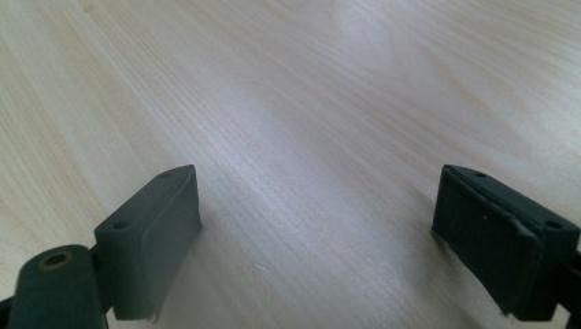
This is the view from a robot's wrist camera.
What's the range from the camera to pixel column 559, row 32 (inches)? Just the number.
5.9
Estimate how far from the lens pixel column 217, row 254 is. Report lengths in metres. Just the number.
0.098
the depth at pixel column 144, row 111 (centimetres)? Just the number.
12.7
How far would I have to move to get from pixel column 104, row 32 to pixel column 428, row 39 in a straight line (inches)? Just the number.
6.5
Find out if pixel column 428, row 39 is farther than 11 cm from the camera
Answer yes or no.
yes
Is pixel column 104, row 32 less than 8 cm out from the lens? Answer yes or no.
no
